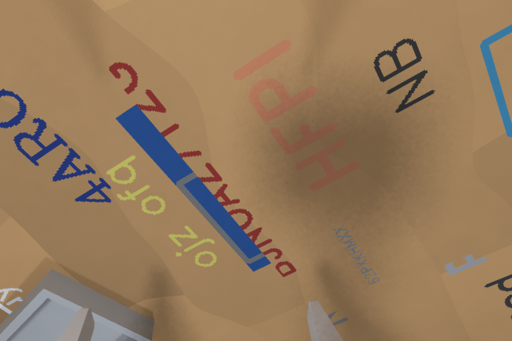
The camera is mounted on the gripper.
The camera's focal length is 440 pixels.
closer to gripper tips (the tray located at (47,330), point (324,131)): point (324,131)
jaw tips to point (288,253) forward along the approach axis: 75 mm
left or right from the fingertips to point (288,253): right
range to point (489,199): 213 mm
